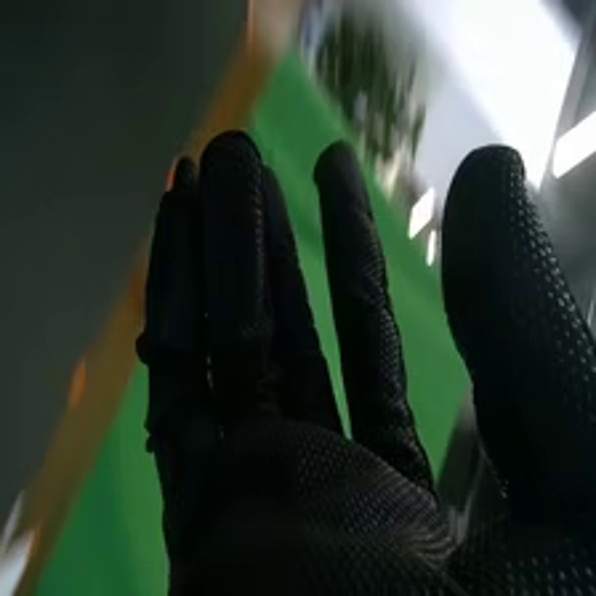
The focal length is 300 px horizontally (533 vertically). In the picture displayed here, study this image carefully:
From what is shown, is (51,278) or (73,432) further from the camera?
(73,432)

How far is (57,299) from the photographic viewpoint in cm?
24.0

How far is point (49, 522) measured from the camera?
353 millimetres

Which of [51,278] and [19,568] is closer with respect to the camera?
[51,278]

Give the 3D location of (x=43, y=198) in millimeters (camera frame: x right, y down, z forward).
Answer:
(-172, -37, 200)

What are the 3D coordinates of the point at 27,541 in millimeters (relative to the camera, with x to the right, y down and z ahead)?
(-297, 150, 325)

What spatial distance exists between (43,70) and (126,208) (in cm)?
10.7

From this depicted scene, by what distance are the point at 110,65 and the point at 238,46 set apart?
16.8 cm

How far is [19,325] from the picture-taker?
0.714 ft

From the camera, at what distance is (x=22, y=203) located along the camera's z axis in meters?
0.19

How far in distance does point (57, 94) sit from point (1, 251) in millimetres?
66

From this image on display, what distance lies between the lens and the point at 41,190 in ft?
0.64

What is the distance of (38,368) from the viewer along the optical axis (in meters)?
0.25

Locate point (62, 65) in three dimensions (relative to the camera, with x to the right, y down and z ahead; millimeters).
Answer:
(-145, -79, 181)

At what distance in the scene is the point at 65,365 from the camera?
276mm

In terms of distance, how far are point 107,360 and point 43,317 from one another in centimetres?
11.1

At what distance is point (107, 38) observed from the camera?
0.663 ft

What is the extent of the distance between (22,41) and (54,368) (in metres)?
0.17

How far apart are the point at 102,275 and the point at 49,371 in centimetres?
6.2

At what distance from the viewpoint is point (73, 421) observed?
1.047ft
